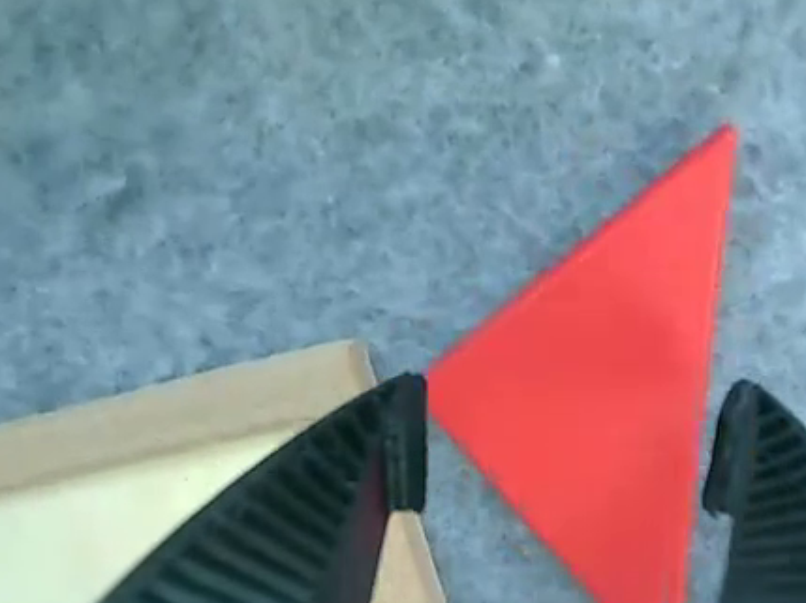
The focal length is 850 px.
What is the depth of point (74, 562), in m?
0.17
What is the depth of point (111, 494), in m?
0.16
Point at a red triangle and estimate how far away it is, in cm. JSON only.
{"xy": [573, 395], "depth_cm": 14.4}
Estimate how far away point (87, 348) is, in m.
0.16
